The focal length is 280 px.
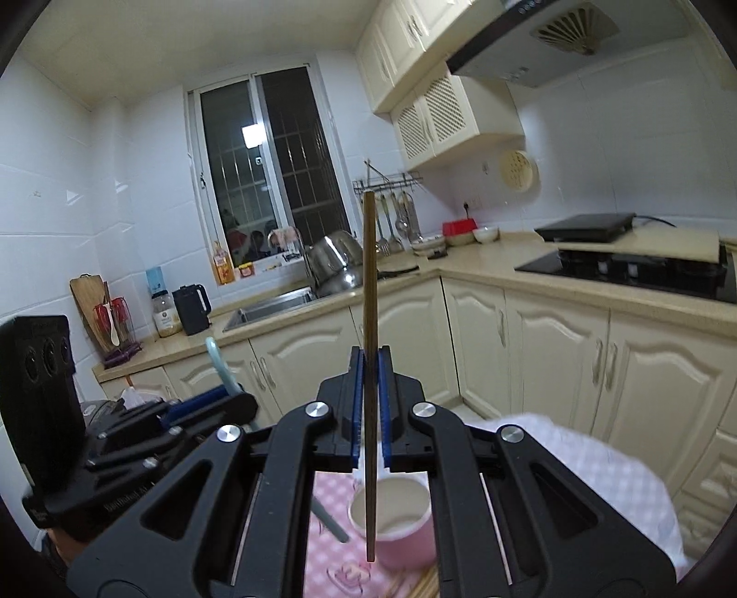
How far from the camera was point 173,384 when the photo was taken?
0.937 metres

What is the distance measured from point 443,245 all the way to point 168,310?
1.619 metres

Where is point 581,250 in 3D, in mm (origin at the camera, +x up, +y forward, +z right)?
(95, 648, 603)

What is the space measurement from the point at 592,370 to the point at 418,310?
0.788 meters

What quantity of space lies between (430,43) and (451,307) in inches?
47.08

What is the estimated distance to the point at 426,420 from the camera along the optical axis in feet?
0.241

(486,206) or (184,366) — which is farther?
(486,206)

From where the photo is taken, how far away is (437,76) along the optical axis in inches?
42.89

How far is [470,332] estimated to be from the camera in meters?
1.150

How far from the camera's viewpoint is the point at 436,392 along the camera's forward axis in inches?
52.87

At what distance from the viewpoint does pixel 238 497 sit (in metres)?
0.052

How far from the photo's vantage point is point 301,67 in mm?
1515

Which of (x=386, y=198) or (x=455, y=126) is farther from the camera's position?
(x=386, y=198)

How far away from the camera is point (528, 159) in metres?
1.115

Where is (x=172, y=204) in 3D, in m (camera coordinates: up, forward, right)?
(0.463, 1.316, -1.161)

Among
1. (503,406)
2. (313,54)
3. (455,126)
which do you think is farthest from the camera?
(313,54)

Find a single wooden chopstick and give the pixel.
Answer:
(370, 322)

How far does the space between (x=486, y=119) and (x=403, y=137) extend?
701 mm
